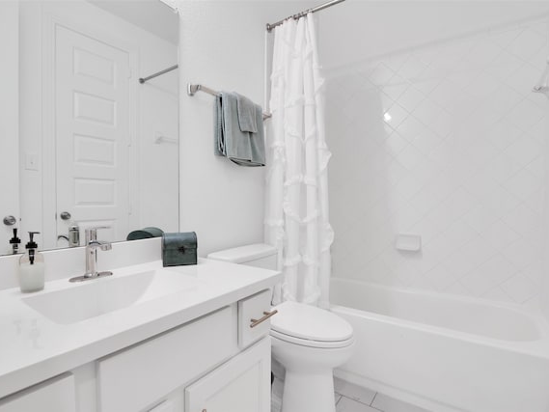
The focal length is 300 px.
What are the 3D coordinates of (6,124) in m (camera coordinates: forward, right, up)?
(0.80, -0.74, 0.22)

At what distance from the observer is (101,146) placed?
3.36ft

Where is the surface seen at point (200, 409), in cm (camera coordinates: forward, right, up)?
(73, -18, -50)

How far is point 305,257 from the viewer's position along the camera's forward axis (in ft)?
5.54

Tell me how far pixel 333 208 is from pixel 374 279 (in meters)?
0.64

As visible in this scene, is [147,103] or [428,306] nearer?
[147,103]

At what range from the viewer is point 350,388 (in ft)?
5.65

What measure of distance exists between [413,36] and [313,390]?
7.71ft

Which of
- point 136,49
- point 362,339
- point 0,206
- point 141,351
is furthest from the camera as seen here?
point 362,339

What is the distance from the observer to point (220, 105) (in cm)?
147

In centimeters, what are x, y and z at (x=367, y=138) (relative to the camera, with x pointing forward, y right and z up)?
(235, 73, 53)

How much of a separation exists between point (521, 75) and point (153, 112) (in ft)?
7.07

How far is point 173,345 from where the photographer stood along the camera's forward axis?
67 centimetres

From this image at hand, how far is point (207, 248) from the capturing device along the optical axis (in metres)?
1.49

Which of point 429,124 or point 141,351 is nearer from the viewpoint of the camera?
point 141,351

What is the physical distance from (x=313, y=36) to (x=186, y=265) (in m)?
1.41

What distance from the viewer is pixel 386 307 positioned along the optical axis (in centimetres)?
223

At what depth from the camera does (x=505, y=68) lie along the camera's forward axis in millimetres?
1901

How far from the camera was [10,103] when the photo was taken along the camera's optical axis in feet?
2.65

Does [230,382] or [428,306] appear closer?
[230,382]

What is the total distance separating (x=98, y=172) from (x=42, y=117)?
223mm

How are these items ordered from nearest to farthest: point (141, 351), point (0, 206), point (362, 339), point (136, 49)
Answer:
point (141, 351) → point (0, 206) → point (136, 49) → point (362, 339)

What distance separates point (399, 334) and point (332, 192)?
48.7 inches
